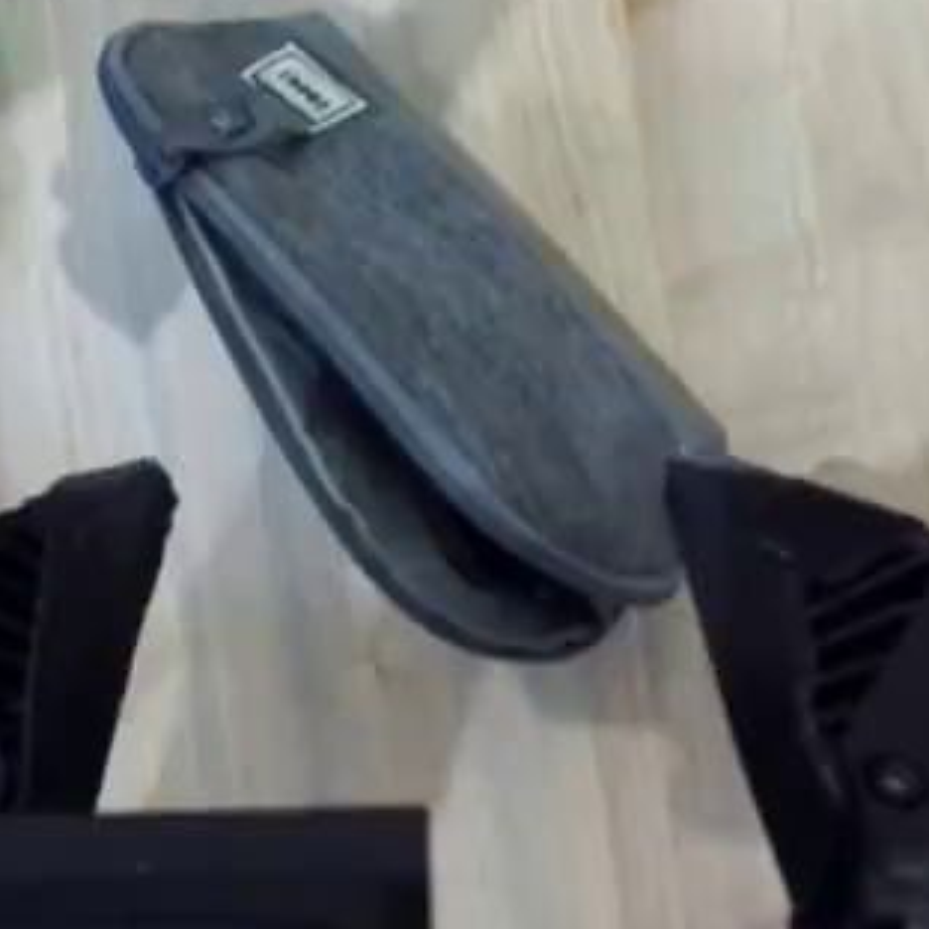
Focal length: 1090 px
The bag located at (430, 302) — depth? I'd estimate 28.0 centimeters.
